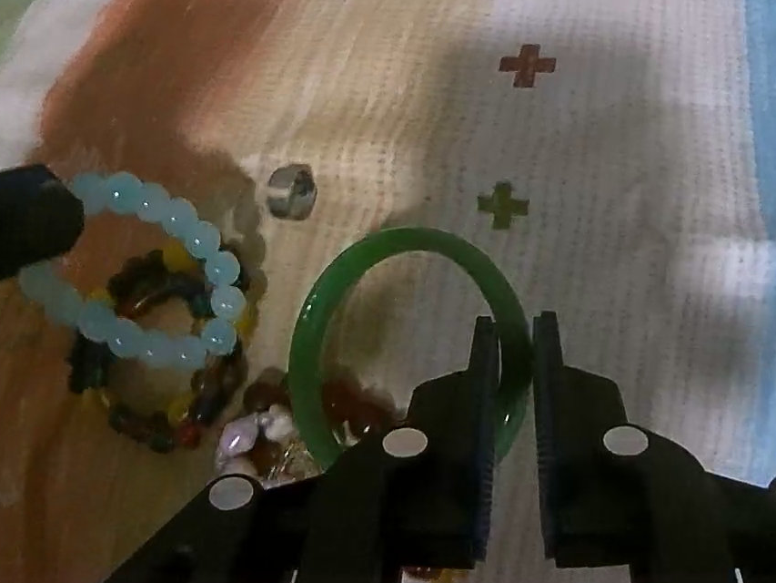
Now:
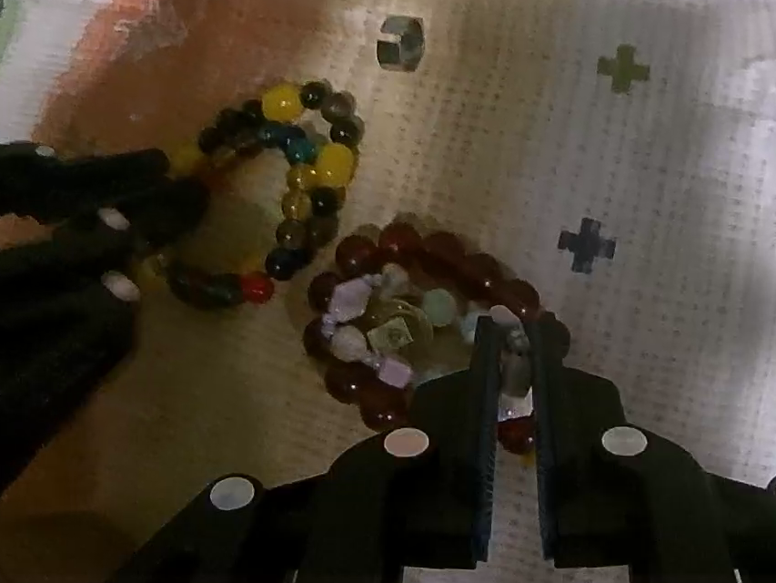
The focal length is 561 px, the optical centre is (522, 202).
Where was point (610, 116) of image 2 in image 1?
[491, 255]
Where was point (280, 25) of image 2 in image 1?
[186, 173]
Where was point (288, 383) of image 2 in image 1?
hidden
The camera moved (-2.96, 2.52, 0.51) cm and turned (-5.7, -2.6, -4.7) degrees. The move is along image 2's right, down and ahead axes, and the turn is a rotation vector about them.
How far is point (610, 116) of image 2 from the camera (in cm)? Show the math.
In image 1: (491, 255)
Lens distortion: small
Without the rotation = (491, 255) rotated by (5.7, 2.6, 4.7) degrees = (515, 197)
Shift in x = 515 - 610 = -95 px
Pixels from centre = 515 - 522 = -7 px
Depth = (focal length × move right - pixels from centre × move ahead) / shift = (561 × (-2.96) - (-7) × 0.51) / (-95) = (-1660.56 - (-3.57)) / (-95) = -1656.99 / (-95) = 17.4 cm
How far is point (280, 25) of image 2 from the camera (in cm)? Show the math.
In image 1: (186, 173)
Lens distortion: too large to triangulate
Estimated depth ≈ 18.6 cm
